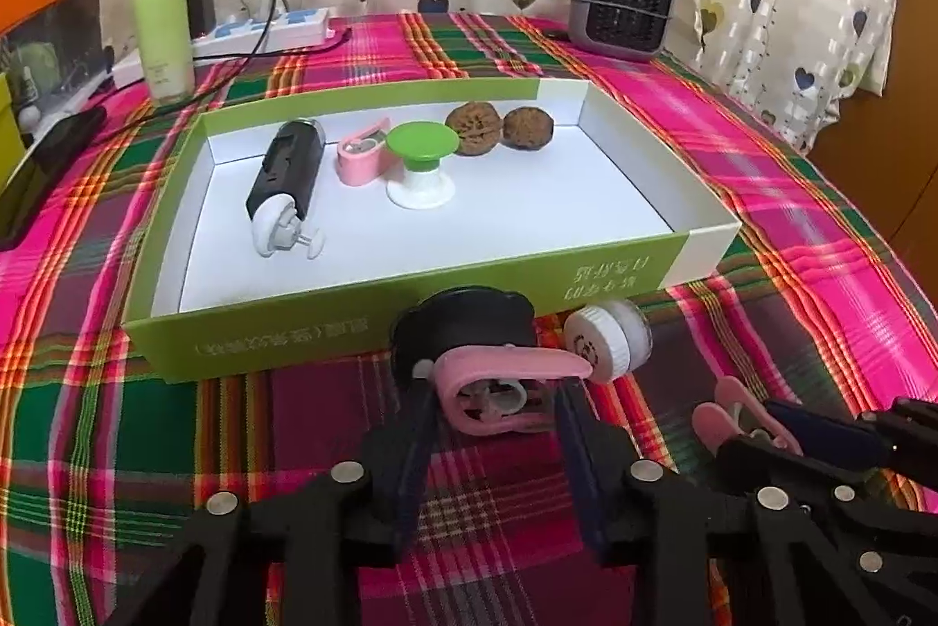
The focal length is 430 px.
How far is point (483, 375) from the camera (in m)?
0.11
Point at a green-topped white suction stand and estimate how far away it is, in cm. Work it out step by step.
Pixel: (423, 186)
Edge pixels: (422, 121), (422, 209)
Apparent size = 209 - 121 = 88 px
Real size ~ 4.2 cm
Distance from the camera = focal length * real size / apparent size = 430 * 4.2 / 88 = 20.5 cm
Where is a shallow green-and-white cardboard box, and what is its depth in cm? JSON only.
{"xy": [596, 215], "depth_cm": 21.1}
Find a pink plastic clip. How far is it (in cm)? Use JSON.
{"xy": [715, 421], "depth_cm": 12.7}
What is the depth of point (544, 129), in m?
0.23
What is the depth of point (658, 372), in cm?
15.3
